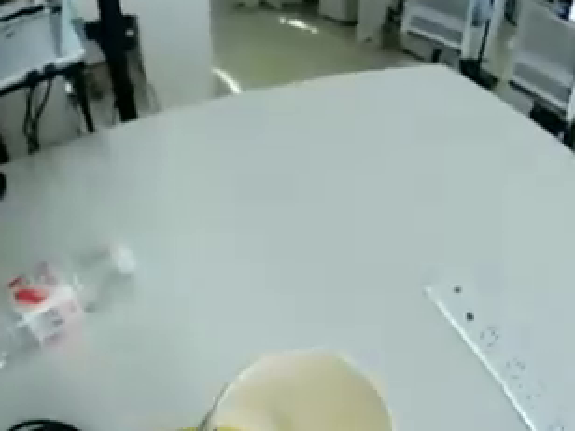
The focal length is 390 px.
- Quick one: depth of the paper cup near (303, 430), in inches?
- 4.8in
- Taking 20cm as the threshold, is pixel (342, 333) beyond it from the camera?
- yes
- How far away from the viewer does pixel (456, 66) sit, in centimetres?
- 260.1cm
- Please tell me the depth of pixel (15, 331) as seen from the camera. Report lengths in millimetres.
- 260mm
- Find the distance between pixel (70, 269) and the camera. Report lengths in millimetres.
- 295mm
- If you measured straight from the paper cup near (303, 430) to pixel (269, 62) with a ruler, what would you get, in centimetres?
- 295.9cm
